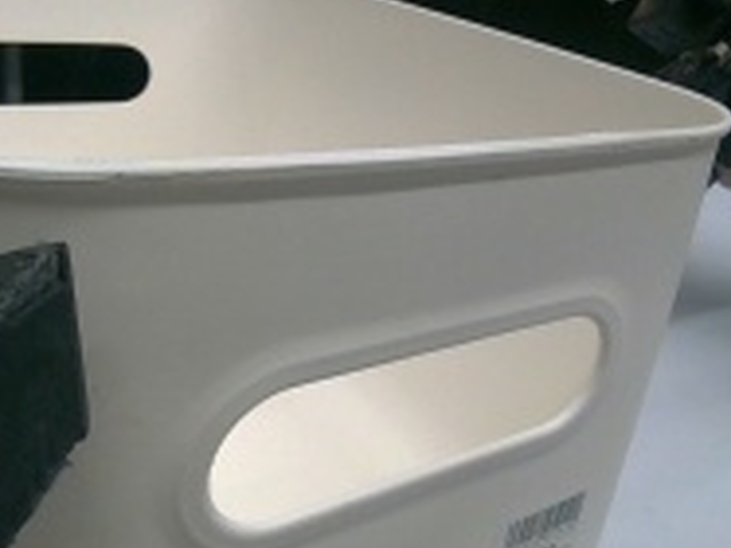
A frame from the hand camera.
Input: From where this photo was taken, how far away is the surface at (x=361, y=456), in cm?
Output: 31.0 cm.
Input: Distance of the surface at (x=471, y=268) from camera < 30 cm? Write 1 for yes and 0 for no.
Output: 1
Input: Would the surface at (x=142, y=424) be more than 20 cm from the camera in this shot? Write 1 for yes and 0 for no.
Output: 0
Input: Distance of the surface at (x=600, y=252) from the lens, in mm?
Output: 168 mm.
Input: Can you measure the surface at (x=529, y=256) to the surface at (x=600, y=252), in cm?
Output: 2.1 cm.
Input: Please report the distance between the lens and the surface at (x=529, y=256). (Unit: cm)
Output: 15.5 cm.
